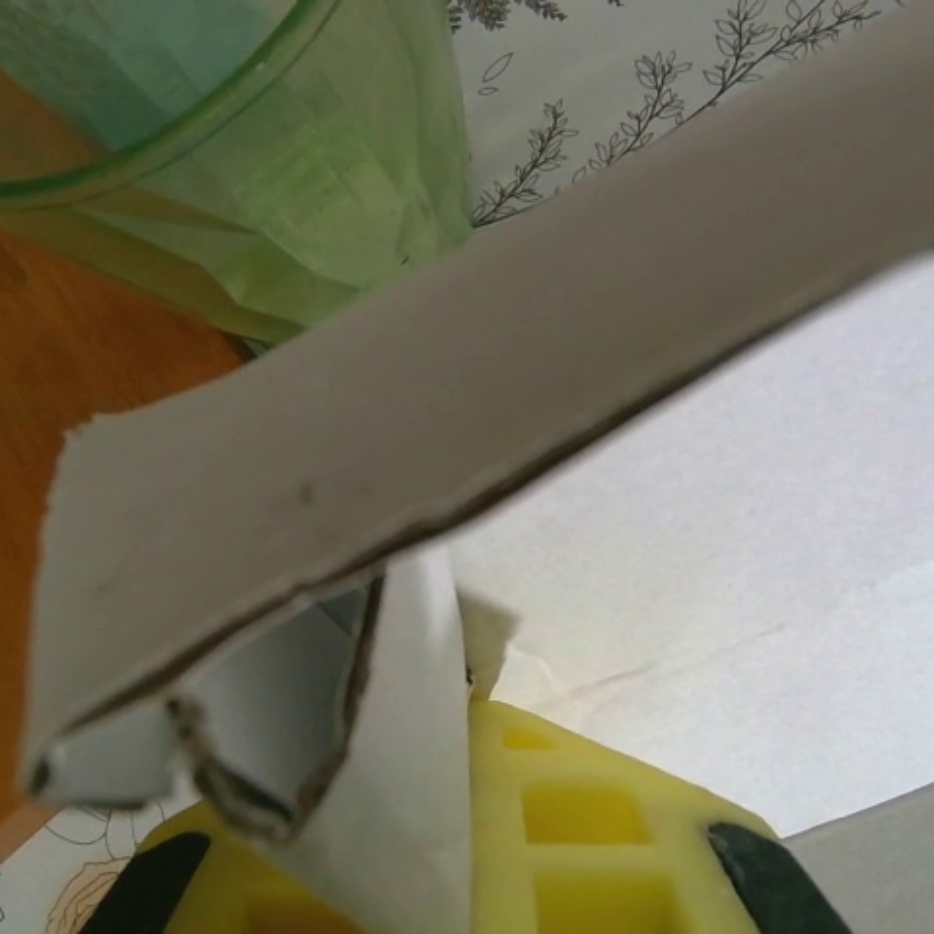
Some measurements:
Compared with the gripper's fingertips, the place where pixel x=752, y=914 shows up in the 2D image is lower.
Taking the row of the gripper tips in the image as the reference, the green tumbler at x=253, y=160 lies above it.
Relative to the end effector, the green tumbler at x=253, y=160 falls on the left.
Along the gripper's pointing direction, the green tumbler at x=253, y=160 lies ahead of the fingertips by 0.028 m.
